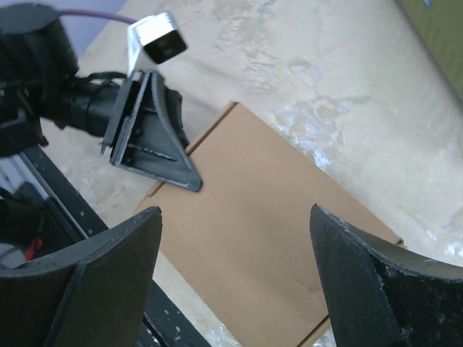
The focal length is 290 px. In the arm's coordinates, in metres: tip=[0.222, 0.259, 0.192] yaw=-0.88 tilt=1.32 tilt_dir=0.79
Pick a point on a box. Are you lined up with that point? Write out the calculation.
Box: at (236, 235)
Spot straight below the gripper: (283, 250)
Gap right in the picture: about -0.041 m
Gap up in the picture: about 0.016 m
Picture right, in the arm's axes = (cos(yaw), sin(yaw)) = (cos(-0.88), sin(-0.88)) = (0.637, -0.771)
Picture up, in the arm's axes = (-sin(yaw), cos(yaw)) = (0.771, 0.637)
Move = gap right * picture right + gap up * picture up = -0.041 * (0.637, -0.771) + 0.016 * (0.771, 0.637) = (-0.014, 0.042) m
Target = tip + move = (0.222, 0.259) + (-0.014, 0.042) = (0.208, 0.301) m
Distance to move = sqrt((-0.014)^2 + 0.042^2) = 0.044 m
Lined up (within 0.02 m)? 0.044 >= 0.02, so no
